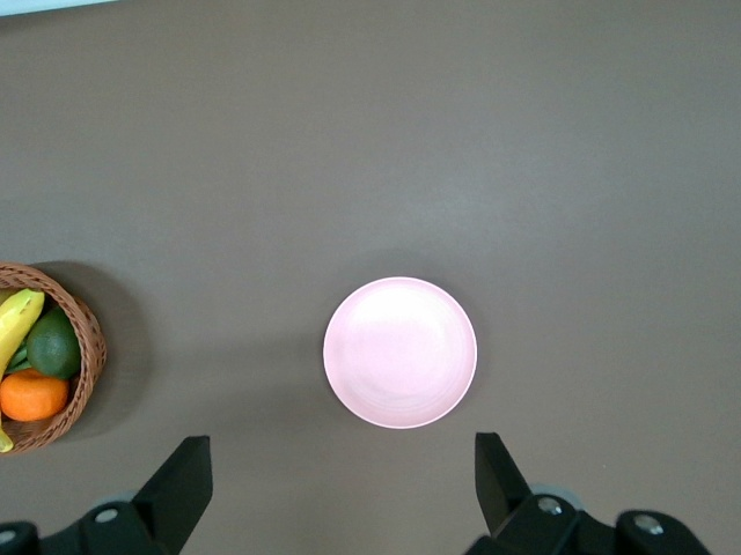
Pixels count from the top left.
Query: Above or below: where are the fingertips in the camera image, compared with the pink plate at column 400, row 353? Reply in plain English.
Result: The fingertips appear below the pink plate at column 400, row 353 in the camera image.
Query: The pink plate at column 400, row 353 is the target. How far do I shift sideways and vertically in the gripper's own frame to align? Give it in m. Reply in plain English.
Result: Aligning the claw with the pink plate at column 400, row 353 in the gripper's frame takes 0.050 m to the right and 0.087 m down.
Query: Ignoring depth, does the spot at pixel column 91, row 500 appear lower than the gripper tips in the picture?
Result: Yes.
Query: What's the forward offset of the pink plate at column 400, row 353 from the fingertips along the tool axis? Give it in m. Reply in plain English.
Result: The forward offset of the pink plate at column 400, row 353 from the gripper's fingertips along the approach axis is 0.421 m.
